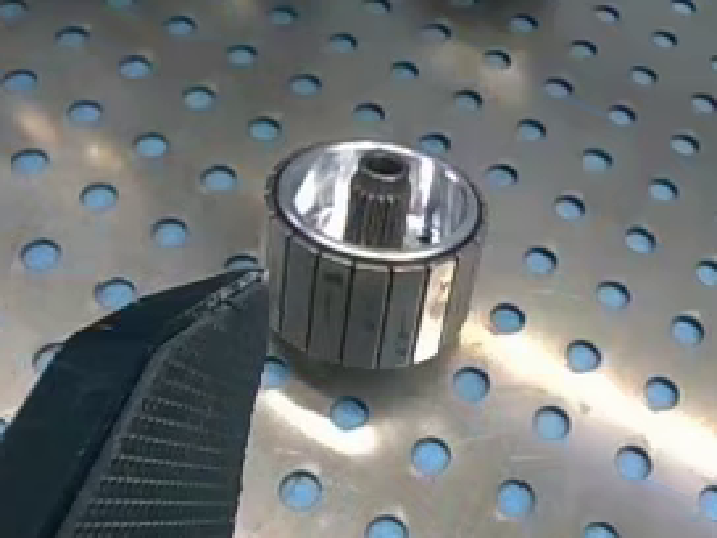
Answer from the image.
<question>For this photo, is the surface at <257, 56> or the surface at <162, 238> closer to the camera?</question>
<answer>the surface at <162, 238></answer>
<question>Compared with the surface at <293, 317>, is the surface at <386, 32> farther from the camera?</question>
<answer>yep</answer>
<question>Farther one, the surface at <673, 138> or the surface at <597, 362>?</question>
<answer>the surface at <673, 138></answer>
